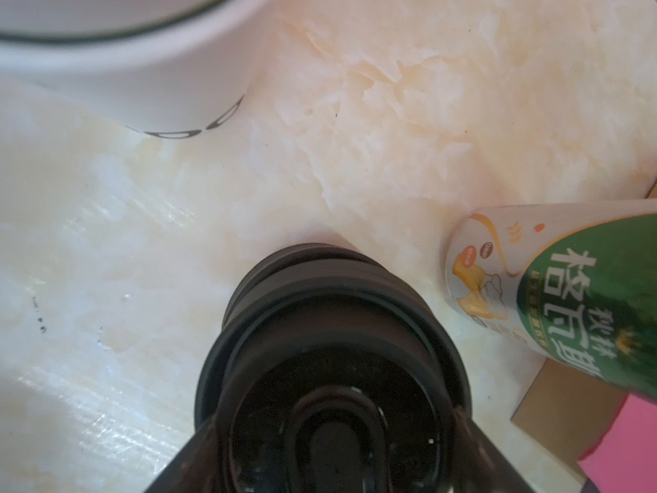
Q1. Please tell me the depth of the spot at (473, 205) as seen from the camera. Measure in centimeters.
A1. Maybe 18.9cm.

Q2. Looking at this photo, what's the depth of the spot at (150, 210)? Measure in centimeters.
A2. Roughly 14.3cm.

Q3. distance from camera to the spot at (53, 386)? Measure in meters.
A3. Roughly 0.139m.

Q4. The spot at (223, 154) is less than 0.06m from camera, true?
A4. Nope

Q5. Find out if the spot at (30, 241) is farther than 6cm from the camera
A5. Yep

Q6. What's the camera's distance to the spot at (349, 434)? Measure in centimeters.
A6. Its depth is about 8.7cm.

